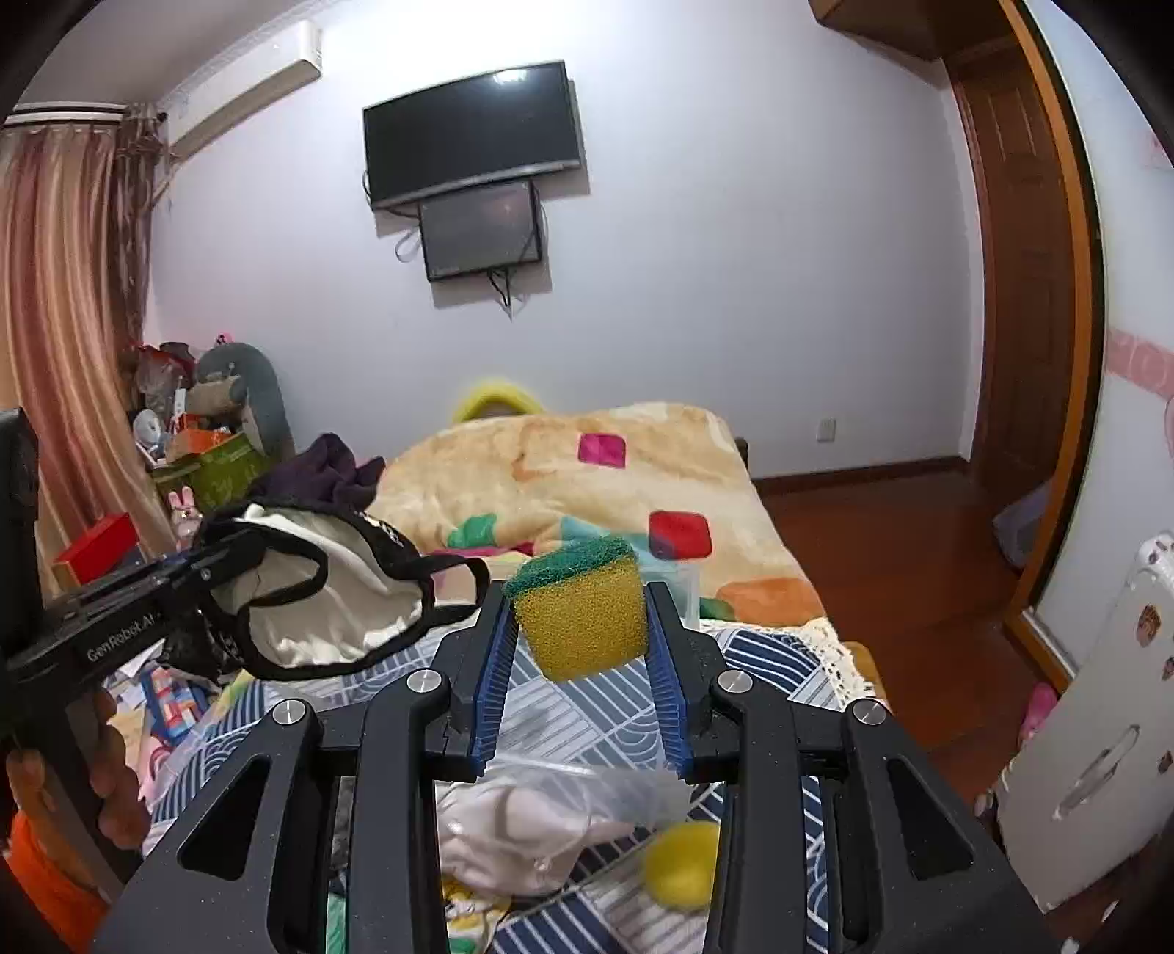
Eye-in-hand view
- Point to a fluffy blanket, then give the depth in cm.
- column 588, row 478, 72.0 centimeters
- Does this frame include the yellow ball? Return a boolean.
- True
